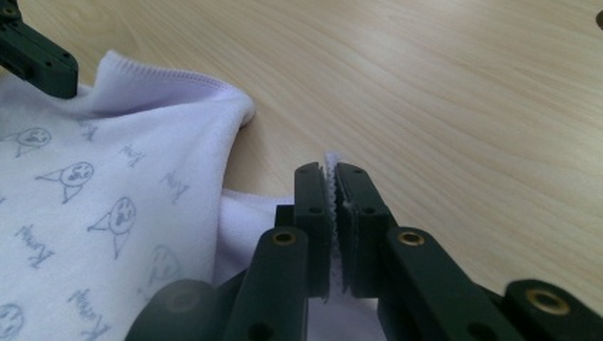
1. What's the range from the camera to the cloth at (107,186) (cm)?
About 15.5 cm
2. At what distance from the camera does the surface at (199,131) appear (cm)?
About 16.1 cm
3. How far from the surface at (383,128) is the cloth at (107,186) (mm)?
About 153 mm
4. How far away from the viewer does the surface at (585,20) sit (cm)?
About 21.9 cm
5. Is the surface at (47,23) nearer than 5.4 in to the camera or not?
No
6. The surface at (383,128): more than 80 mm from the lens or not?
Yes
